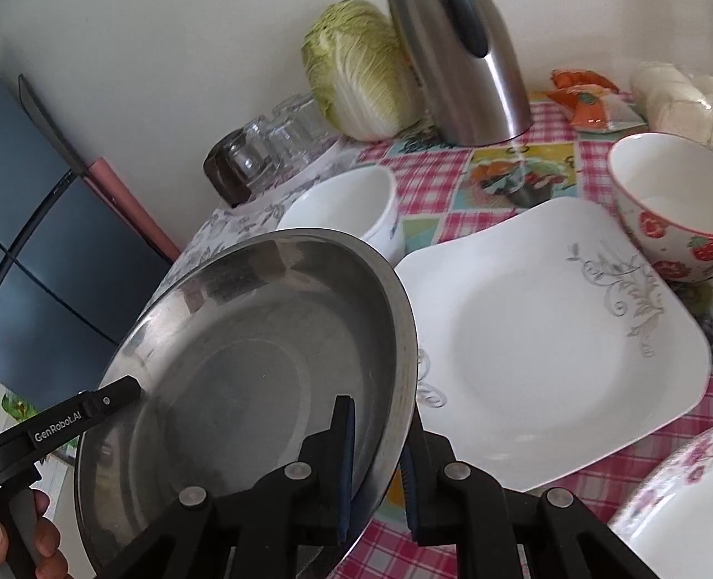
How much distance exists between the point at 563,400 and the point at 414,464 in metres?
0.118

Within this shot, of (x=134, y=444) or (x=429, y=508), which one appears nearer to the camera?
(x=429, y=508)

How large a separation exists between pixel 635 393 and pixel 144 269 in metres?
1.521

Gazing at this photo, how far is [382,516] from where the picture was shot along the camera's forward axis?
0.158 metres

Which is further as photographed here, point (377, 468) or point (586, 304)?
point (586, 304)

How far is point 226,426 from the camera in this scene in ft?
0.552

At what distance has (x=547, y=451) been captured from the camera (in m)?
0.133

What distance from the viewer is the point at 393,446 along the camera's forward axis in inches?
3.55

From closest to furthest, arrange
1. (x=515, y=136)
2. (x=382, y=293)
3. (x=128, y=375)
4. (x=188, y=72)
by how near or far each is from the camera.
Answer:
(x=382, y=293)
(x=128, y=375)
(x=515, y=136)
(x=188, y=72)

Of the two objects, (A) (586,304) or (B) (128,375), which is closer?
(A) (586,304)

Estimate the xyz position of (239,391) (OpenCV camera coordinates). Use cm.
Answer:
(-6.8, 5.7, 18.0)

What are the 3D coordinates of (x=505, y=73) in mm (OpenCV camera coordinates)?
(154, -236, 284)

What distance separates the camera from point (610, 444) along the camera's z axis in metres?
0.110

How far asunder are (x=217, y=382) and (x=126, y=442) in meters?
0.086

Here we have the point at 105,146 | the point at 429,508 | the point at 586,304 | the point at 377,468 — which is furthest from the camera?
the point at 105,146

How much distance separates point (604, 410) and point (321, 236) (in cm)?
17.8

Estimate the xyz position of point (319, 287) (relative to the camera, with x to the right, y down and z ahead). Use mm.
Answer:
(-21, -1, 192)

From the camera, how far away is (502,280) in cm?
21.3

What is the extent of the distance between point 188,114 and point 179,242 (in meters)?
0.792

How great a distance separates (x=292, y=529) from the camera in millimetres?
58

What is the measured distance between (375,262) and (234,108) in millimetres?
740

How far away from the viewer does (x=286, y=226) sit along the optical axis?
0.952ft

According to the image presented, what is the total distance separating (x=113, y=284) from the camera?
3.616 feet
